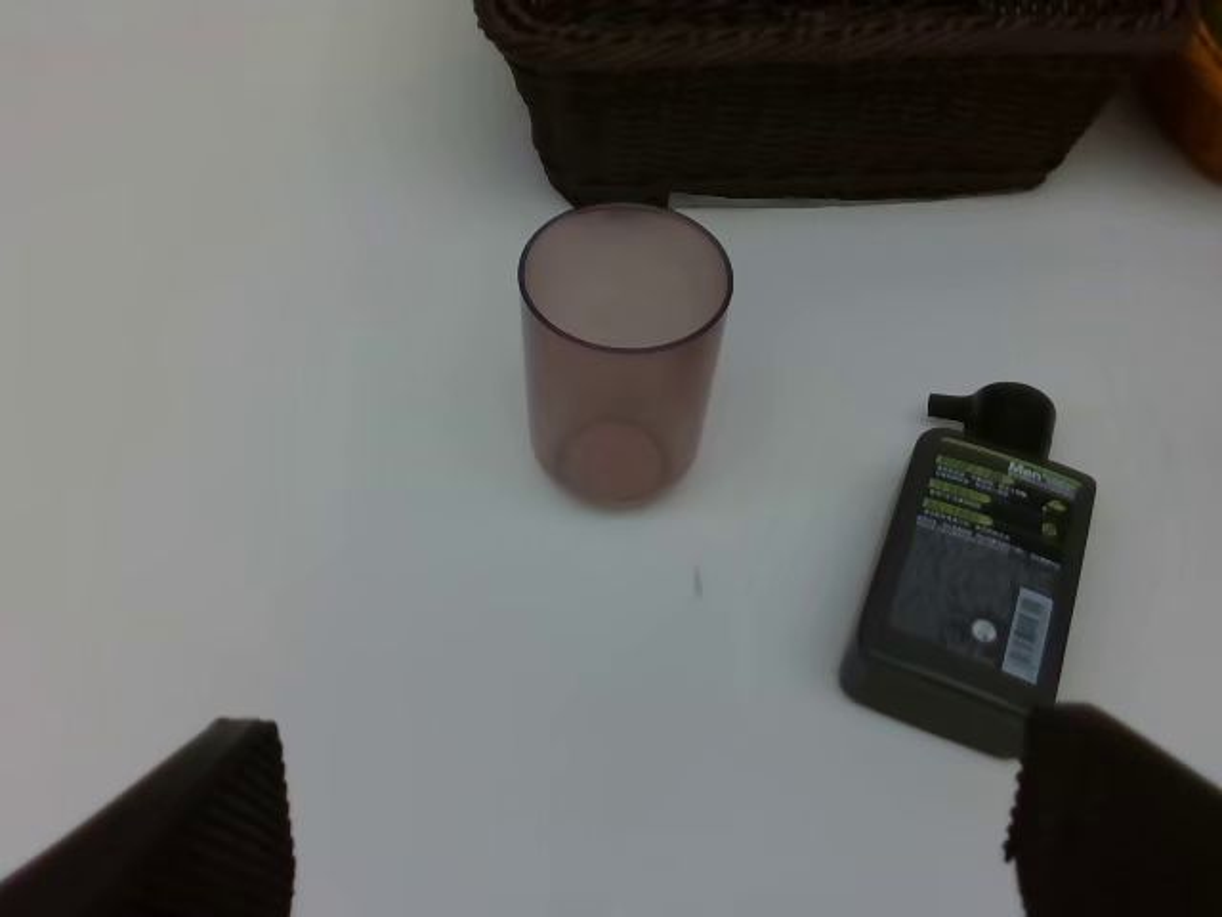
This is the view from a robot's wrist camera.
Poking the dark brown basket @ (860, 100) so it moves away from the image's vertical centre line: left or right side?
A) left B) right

A) left

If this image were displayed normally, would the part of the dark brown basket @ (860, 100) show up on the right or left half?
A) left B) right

B) right

